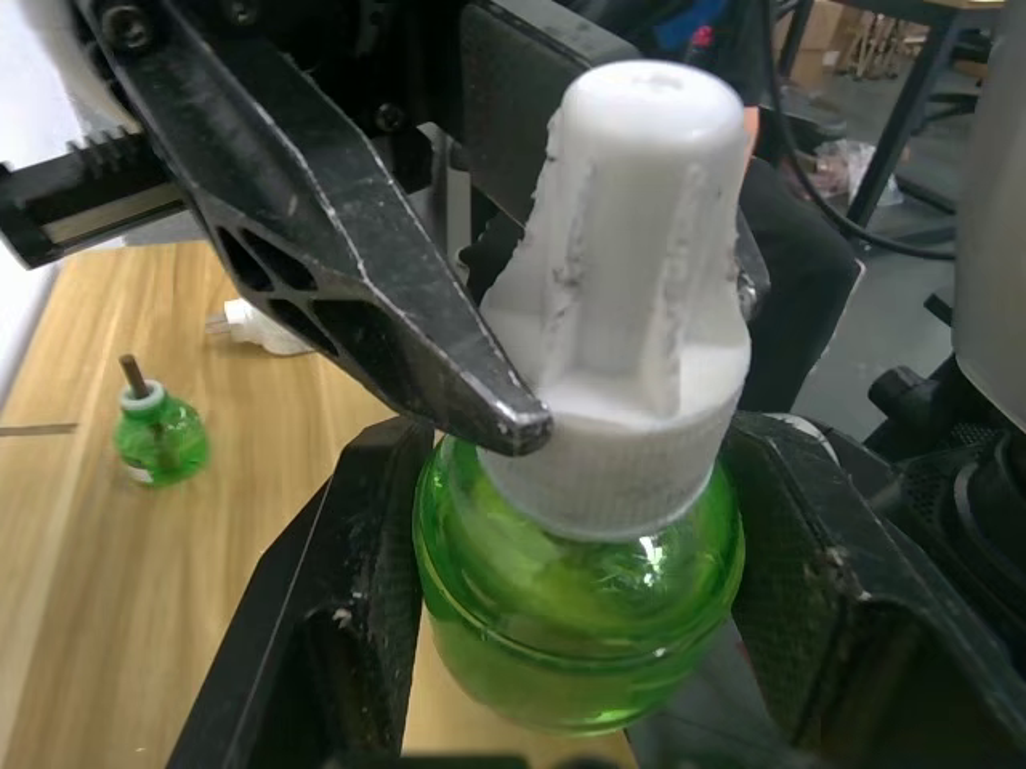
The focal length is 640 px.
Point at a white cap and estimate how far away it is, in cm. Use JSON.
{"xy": [614, 311], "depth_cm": 5.5}
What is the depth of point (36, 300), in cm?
45.2
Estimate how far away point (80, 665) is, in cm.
25.7
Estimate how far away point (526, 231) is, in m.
0.060
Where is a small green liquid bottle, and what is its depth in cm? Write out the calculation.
Position in the image: (571, 636)
Opposite edges: (422, 576), (728, 609)
Size in the image = sqrt((728 - 422)**2 + (609 - 576)**2) = 308 px
Physical size ~ 3.4 cm
Depth = focal length * physical size / size in the image = 640 * 3.4 / 308 = 7.1 cm
